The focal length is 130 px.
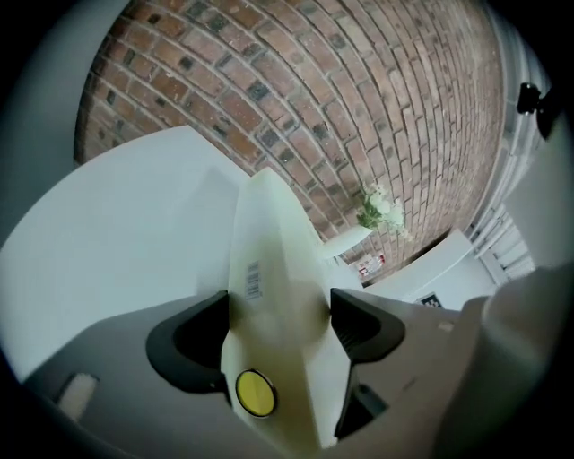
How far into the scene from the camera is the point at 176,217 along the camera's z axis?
14.1 cm

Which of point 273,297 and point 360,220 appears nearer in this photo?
point 273,297

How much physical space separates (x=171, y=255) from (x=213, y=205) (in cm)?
10.9

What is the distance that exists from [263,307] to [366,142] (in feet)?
1.542

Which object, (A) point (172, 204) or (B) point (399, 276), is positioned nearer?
(A) point (172, 204)

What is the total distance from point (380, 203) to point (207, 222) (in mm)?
426

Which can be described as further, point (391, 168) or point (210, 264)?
point (391, 168)

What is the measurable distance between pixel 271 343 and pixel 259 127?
38.2 cm

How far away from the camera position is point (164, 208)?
0.132 m

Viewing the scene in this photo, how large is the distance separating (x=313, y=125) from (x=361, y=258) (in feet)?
2.643

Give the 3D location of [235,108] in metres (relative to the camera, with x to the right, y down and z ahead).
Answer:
(-0.112, -0.274, 0.242)

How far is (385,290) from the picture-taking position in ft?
3.759

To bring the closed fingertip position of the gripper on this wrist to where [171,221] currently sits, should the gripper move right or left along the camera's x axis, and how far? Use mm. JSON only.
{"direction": "left", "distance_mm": 141}

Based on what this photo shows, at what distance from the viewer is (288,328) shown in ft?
0.215

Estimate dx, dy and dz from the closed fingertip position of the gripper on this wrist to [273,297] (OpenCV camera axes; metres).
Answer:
(-0.014, -0.011, -0.032)

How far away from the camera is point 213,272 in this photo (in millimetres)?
145

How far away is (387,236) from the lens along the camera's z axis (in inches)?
28.02

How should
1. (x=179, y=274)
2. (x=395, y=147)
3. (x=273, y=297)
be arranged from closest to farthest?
1. (x=273, y=297)
2. (x=179, y=274)
3. (x=395, y=147)

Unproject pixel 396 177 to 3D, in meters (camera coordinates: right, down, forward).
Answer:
(0.438, -0.199, 0.421)

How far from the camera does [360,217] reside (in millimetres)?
448

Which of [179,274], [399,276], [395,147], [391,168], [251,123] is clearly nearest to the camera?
[179,274]

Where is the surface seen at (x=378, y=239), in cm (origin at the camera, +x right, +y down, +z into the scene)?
(56.4, 7.2, 72.2)

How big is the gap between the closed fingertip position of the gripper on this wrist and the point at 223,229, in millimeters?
144

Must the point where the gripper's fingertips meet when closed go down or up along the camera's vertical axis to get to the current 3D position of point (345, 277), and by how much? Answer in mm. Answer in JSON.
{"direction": "down", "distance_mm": 191}

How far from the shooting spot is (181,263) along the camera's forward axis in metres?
0.120

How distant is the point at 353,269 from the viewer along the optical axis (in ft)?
2.623

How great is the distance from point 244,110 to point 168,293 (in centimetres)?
36.6
